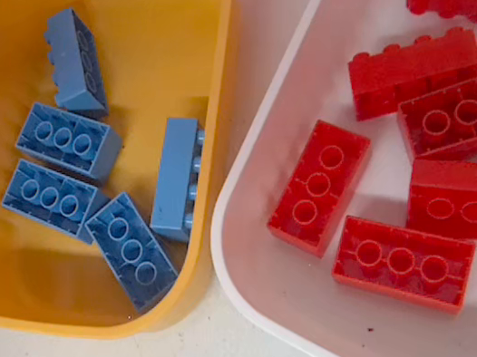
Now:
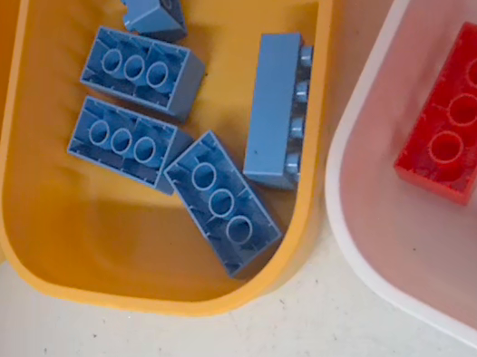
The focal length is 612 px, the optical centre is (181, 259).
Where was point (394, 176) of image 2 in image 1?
[268, 233]
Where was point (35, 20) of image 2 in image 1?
out of view
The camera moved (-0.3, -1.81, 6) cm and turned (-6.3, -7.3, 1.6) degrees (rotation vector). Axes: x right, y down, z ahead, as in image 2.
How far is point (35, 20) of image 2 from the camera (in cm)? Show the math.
In image 1: out of view, so can't triangulate
Depth by eye: about 31.9 cm
